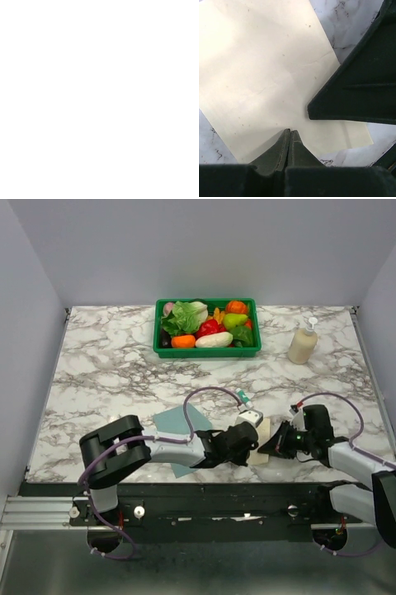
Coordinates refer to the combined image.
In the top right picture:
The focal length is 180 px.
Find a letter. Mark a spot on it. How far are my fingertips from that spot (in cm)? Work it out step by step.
Where the fingertips would meet: pixel (290, 134), depth ≈ 14.9 cm
Letter: pixel (256, 77), depth ≈ 14.0 cm
Forward = object depth − fingertip depth = 14.0 − 14.9 = -0.9 cm
Right of the fingertips ≈ -2.6 cm
Down from the fingertips ≈ -4.5 cm
Total distance = √(forward² + right² + down²) = √((-0.9)² + (-2.6)² + (-4.5)²) = 5.3 cm
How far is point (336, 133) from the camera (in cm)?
16.7
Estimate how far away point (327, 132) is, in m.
0.165
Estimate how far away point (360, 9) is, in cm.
16.1
